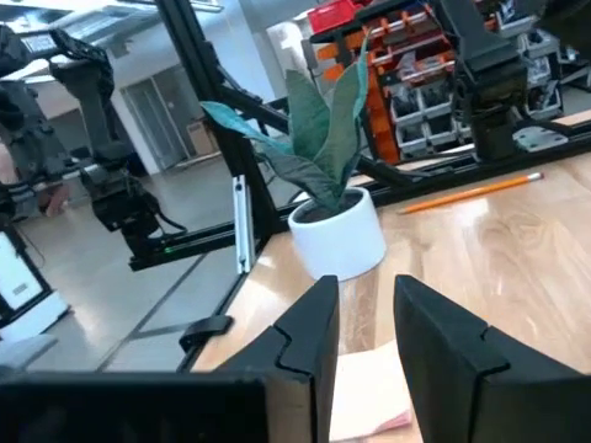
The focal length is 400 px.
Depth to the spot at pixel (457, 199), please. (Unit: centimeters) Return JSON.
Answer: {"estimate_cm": 50.7}
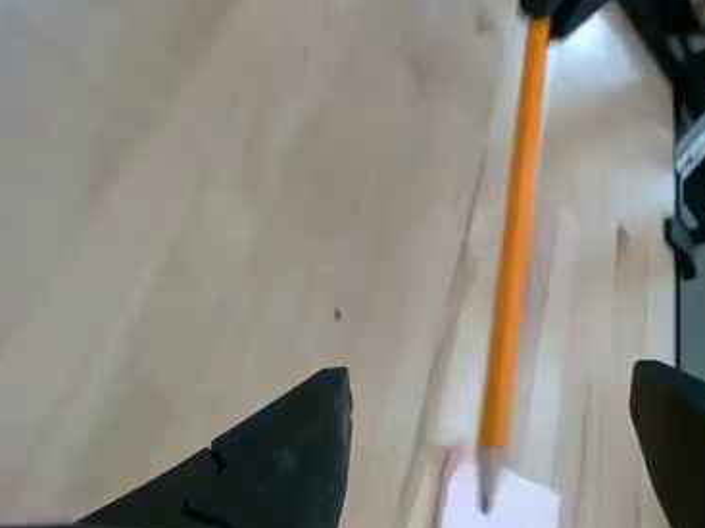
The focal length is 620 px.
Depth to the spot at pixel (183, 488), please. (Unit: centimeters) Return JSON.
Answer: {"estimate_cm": 6.6}
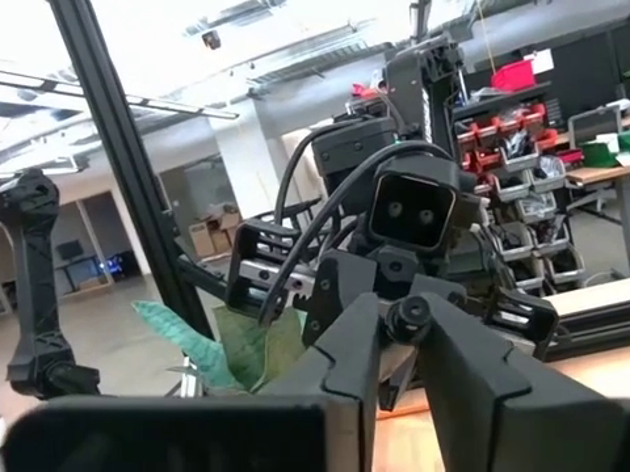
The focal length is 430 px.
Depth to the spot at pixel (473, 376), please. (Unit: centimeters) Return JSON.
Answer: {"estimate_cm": 6.5}
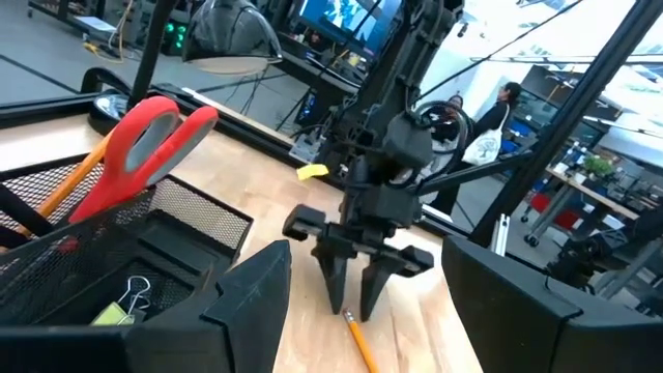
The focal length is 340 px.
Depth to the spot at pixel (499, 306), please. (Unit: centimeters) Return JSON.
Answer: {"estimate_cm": 7.5}
